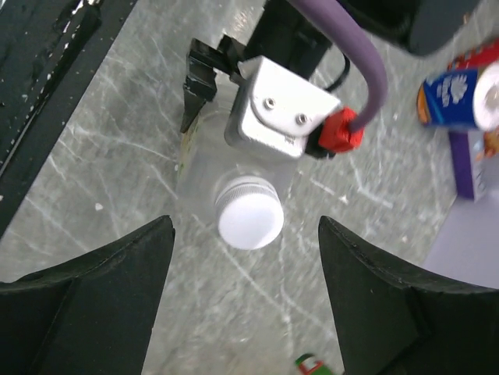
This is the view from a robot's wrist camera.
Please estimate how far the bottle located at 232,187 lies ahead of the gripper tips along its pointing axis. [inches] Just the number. 1.3
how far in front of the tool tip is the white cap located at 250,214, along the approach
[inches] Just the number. 0.7
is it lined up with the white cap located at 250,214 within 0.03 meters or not yes
